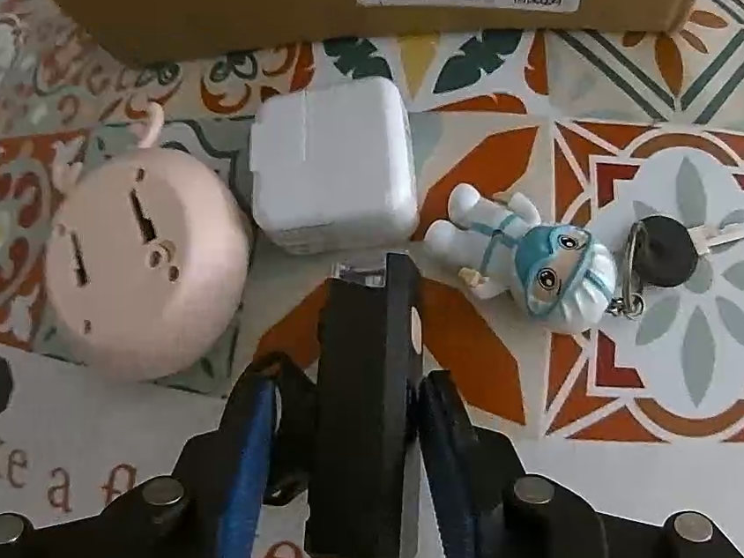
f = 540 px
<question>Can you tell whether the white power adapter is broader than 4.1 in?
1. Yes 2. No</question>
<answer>2. No</answer>
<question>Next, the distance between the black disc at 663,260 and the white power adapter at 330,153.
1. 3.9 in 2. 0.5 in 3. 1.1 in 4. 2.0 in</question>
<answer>1. 3.9 in</answer>
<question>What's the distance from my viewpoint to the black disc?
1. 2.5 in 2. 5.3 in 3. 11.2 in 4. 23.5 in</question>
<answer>2. 5.3 in</answer>
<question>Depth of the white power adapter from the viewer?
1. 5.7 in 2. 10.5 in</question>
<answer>1. 5.7 in</answer>
